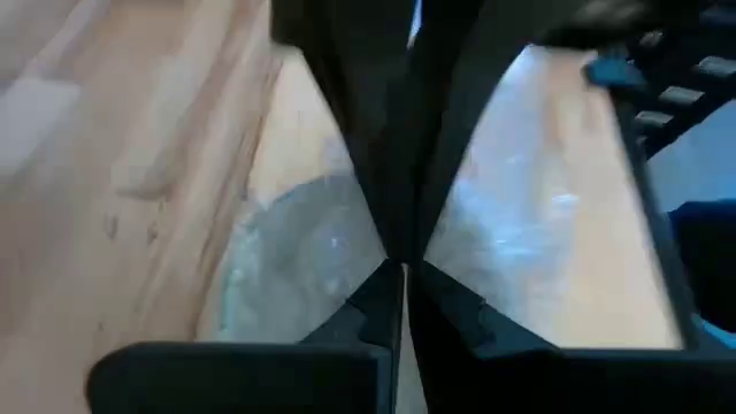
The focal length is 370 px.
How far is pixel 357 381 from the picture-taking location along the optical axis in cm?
3.5

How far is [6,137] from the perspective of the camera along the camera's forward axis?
227mm

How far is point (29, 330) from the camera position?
18.0 cm

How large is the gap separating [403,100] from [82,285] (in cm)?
19.5

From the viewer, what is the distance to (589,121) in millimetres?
298

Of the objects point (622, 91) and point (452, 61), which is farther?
point (622, 91)

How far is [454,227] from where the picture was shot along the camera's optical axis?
23.6 centimetres

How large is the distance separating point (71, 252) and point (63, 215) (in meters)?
0.025

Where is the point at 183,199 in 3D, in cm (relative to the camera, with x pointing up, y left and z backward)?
(0.7, 11.3, -22.2)

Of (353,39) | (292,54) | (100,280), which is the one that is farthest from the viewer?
(292,54)

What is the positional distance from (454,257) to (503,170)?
0.080 metres

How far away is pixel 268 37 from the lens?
0.987ft

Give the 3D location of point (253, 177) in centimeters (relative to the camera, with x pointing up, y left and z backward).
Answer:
(2.1, 7.5, -23.6)

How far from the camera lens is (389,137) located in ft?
0.368

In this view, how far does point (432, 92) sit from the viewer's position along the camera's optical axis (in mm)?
111

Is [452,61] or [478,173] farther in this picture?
[478,173]

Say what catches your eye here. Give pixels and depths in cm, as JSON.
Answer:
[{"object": "wrap", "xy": [288, 253], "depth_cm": 21.4}]

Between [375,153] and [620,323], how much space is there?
20.1 centimetres
